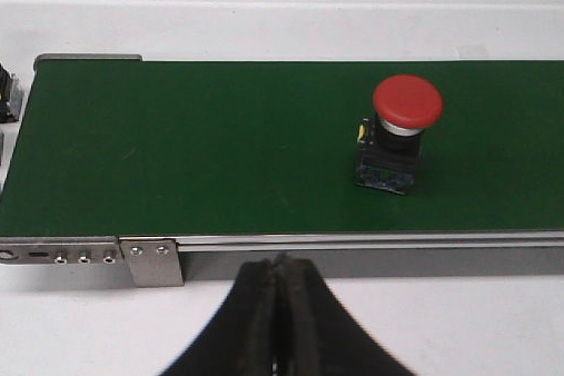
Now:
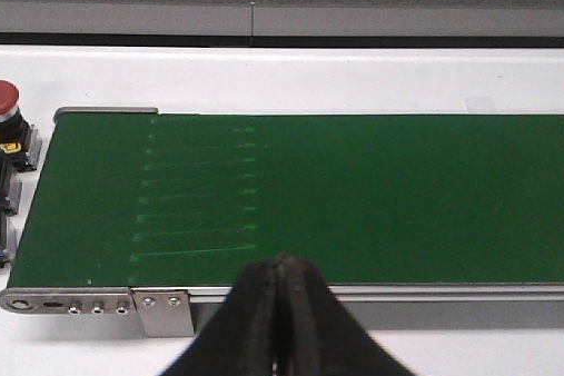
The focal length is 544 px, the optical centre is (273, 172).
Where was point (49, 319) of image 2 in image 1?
[35, 269]
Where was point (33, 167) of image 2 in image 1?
[15, 118]
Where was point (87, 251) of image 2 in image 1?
[72, 201]
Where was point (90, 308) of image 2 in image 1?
[77, 258]
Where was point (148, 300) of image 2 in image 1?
[135, 249]
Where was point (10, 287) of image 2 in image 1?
out of view
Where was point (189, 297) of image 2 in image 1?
[177, 246]
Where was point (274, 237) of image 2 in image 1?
[263, 186]
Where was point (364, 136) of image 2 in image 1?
[355, 83]
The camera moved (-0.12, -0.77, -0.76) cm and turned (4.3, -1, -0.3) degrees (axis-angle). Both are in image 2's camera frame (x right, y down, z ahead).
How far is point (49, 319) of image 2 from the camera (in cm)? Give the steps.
In image 1: (35, 269)
Lens distortion: small
Corrected for the turn = (35, 269) rotated by (-4.3, 1, 0.3) degrees = (42, 310)
Shift in y = 310 - 319 = -9 px, too small to triangulate
Depth ~ 38.9 cm
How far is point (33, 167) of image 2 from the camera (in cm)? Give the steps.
In image 1: (15, 118)
Lens distortion: small
Corrected for the turn = (15, 118) rotated by (-4.3, 1, 0.3) degrees = (28, 158)
Shift in y = 158 - 167 = -9 px, too small to triangulate
Depth ~ 46.9 cm
